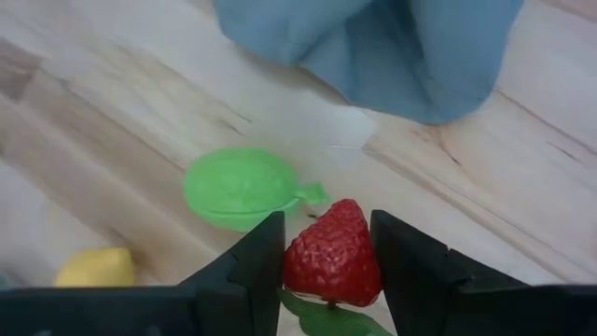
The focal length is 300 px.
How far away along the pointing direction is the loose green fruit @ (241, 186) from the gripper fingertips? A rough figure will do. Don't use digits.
Five centimetres
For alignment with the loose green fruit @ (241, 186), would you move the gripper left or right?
Left
